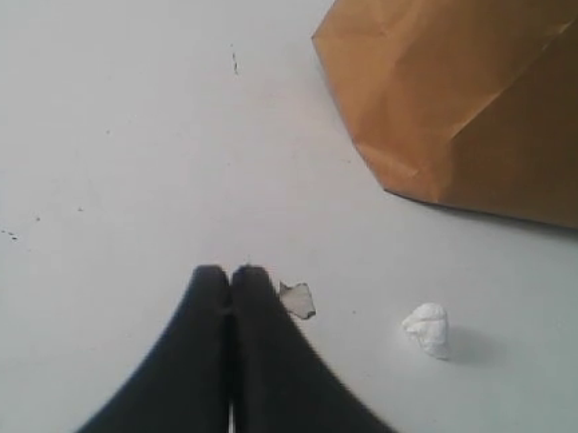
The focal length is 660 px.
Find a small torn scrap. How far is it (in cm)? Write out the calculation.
Pixel: (295, 296)
Opposite edges: (292, 286), (301, 318)
Size in pixels = sqrt((301 - 292)**2 + (318 - 286)**2) = 33 px
Actual size ~ 1.7 cm
Depth = focal length * actual size / size in pixels = 660 * 1.7 / 33 = 34.0 cm
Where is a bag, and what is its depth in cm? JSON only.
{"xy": [482, 42], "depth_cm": 33.7}
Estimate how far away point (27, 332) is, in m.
0.27
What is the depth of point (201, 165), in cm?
38.3
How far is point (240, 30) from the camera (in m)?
0.53
